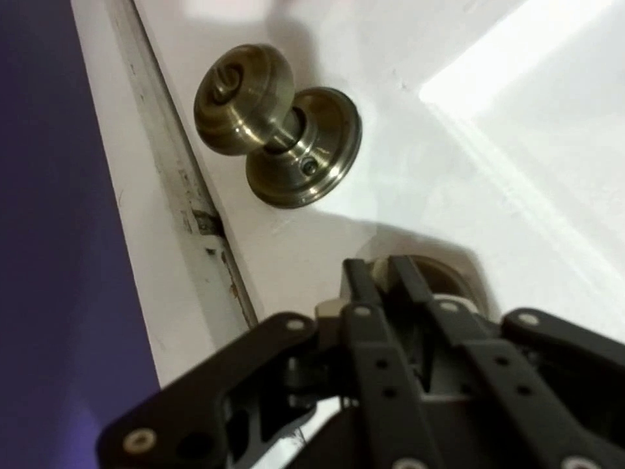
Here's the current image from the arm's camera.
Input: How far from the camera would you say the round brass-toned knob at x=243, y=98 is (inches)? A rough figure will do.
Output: 8
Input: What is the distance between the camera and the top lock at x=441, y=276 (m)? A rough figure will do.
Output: 0.18
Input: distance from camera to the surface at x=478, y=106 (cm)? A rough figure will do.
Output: 22
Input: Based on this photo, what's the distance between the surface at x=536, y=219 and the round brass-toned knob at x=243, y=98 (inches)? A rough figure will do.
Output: 5
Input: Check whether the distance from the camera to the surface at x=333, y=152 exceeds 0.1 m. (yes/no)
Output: yes
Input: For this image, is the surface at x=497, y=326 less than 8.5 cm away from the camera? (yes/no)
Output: no
